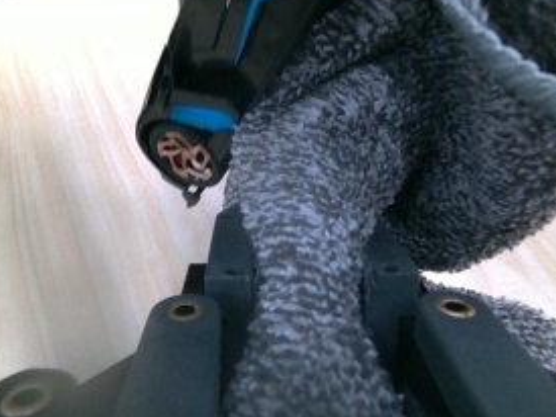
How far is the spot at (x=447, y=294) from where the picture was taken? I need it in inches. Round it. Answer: 3 in
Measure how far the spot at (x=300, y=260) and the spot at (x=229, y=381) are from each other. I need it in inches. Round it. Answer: 1 in
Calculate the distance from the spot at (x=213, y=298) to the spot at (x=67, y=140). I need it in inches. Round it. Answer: 8 in
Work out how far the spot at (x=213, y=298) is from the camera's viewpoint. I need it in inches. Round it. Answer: 3 in
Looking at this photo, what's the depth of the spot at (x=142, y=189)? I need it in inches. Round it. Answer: 8 in
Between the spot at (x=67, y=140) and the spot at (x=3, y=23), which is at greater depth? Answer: the spot at (x=3, y=23)
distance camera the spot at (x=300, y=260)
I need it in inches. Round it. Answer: 3 in
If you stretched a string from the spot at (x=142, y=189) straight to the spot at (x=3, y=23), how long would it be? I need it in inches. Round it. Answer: 8 in
